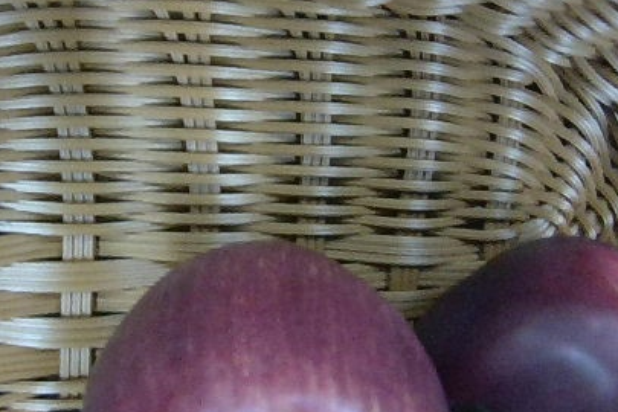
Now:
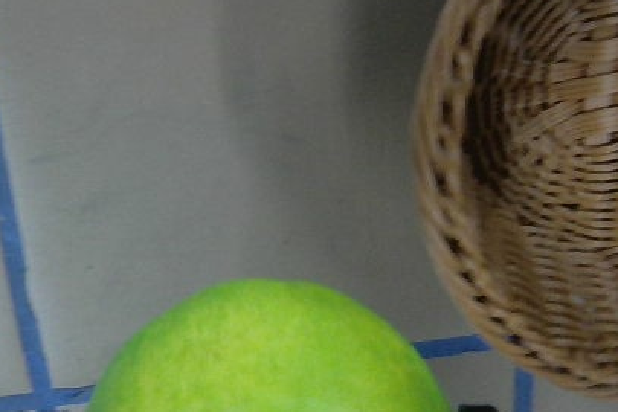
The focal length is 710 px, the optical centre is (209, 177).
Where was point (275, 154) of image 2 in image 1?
out of view
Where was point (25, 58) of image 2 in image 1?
out of view
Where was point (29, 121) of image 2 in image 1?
out of view
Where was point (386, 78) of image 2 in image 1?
out of view
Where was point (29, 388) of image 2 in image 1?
out of view
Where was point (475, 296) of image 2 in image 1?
out of view
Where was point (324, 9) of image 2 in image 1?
out of view
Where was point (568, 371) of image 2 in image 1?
out of view
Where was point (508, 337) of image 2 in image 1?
out of view
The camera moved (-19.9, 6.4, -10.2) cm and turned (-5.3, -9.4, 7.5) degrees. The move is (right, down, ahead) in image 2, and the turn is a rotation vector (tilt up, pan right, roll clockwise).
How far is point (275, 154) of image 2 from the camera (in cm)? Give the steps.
Match in image 1: out of view, so can't triangulate
Depth ≈ 31.2 cm
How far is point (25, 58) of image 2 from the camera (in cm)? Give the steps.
Match in image 1: out of view, so can't triangulate
Depth ≈ 29.4 cm
